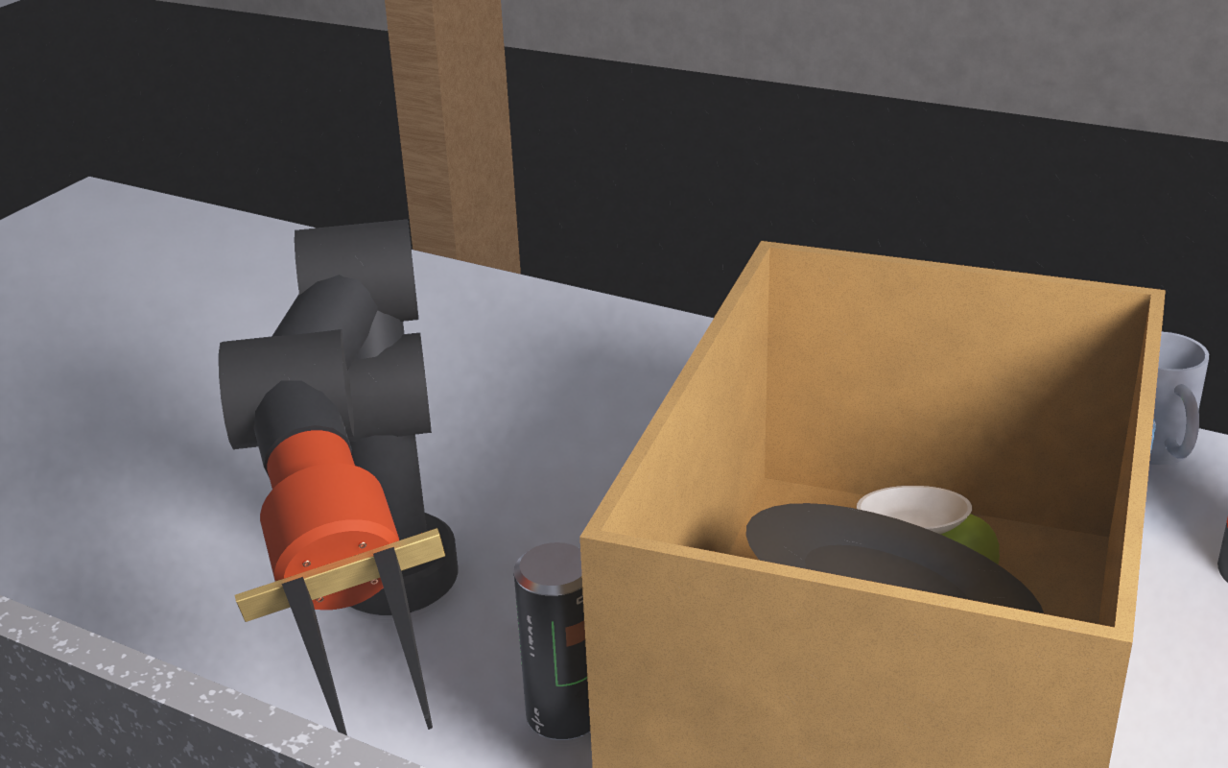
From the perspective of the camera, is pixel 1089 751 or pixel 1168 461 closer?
pixel 1089 751

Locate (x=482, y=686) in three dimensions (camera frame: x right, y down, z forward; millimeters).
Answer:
(-94, 216, 1066)

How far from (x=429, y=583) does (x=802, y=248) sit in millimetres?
384

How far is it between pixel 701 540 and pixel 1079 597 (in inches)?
11.48

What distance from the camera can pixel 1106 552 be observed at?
46.03 inches

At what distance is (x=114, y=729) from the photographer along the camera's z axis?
2.159ft

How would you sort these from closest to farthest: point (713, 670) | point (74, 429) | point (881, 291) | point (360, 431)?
point (713, 670) < point (360, 431) < point (881, 291) < point (74, 429)

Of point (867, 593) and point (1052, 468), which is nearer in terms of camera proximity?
point (867, 593)

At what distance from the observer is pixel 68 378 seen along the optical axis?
1459 mm

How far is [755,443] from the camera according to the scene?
3.990 ft

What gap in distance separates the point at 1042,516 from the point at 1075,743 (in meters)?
0.415

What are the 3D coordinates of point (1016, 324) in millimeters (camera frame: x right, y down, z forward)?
(302, -45, 1121)

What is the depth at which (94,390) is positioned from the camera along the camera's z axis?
1.439 m

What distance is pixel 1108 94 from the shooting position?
4.111 metres

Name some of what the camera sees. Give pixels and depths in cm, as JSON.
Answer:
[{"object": "bowl", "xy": [919, 506], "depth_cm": 113.0}]

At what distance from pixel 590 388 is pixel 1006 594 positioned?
526 mm

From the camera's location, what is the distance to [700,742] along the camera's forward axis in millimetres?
899

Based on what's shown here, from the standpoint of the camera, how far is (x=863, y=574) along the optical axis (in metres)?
0.983
